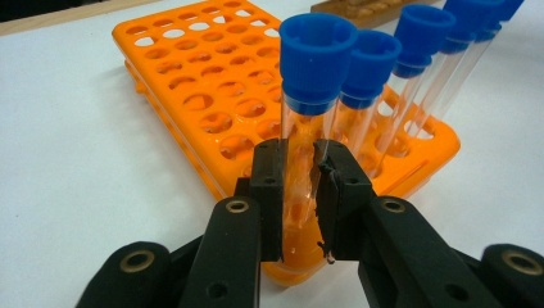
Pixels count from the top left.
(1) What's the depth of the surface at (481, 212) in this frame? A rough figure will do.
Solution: From the viewpoint of this photo, the surface at (481, 212) is 0.18 m away.
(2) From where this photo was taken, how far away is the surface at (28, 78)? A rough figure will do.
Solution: From the viewpoint of this photo, the surface at (28, 78) is 0.26 m away.
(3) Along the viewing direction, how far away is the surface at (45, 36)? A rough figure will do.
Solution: Seen from the camera, the surface at (45, 36) lies at a depth of 0.31 m.
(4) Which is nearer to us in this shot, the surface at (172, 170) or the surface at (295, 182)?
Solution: Of the surface at (295, 182) and the surface at (172, 170), the one nearer the lens is the surface at (295, 182).
